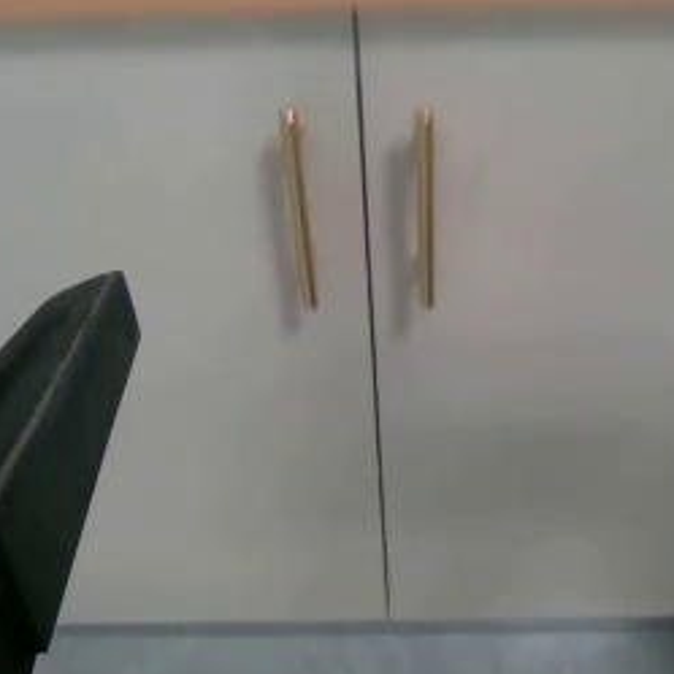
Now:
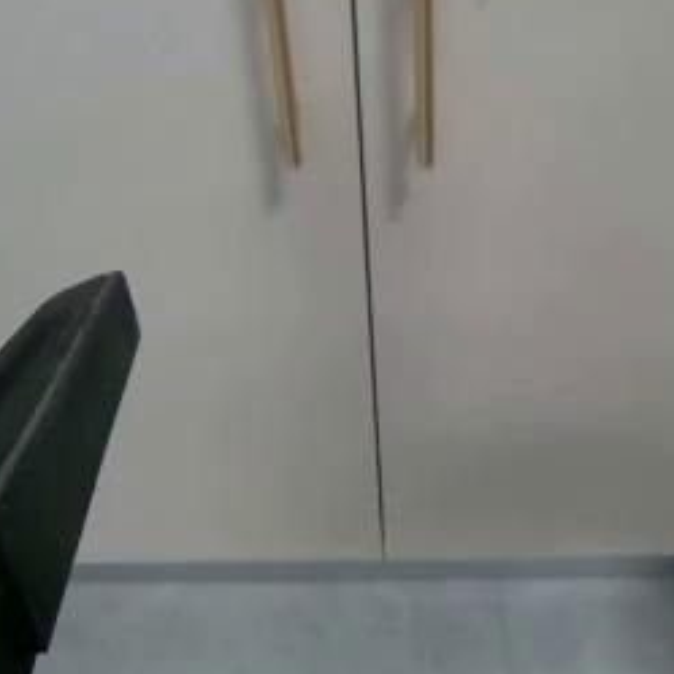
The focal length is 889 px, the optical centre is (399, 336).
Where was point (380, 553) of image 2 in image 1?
[384, 613]
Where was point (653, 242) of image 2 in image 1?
[632, 358]
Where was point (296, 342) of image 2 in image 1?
[309, 440]
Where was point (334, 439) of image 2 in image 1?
[342, 519]
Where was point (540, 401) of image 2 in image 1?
[531, 488]
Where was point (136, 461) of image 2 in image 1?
[161, 537]
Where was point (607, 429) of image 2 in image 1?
[593, 510]
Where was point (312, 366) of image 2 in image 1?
[323, 459]
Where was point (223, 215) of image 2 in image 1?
[245, 337]
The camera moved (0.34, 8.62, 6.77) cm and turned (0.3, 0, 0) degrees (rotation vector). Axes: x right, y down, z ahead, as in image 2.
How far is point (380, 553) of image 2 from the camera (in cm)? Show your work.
In image 1: (384, 613)
Lens distortion: small
Without the rotation = (384, 613) rotated by (-0.3, 0, 0) degrees = (384, 618)
Parallax in y = 618 - 553 = 65 px
Pixels from centre = 618 - 336 = 282 px
Depth = (focal length * move down - pixels from centre * move ahead) / parallax = (889 * 8.62 - 282 * 6.77) / 65 = (7663.18 - 1909.14) / 65 = 5754.04 / 65 = 88.5 cm
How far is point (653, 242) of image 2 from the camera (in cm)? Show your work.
In image 1: (632, 358)
Lens distortion: small
Without the rotation = (632, 358) rotated by (-0.3, 0, 0) degrees = (632, 363)
Parallax in y = 363 - 242 = 121 px
Pixels from centre = 363 - 336 = 27 px
Depth = (focal length * move down - pixels from centre * move ahead) / parallax = (889 * 8.62 - 27 * 6.77) / 121 = (7663.18 - 182.79) / 121 = 7480.39 / 121 = 61.8 cm
